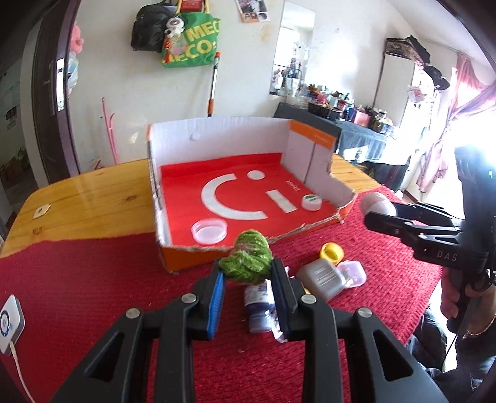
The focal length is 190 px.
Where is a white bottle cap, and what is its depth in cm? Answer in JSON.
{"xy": [310, 202], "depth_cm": 29.0}
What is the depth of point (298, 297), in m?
0.083
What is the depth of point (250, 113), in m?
1.294
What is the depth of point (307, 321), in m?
0.069
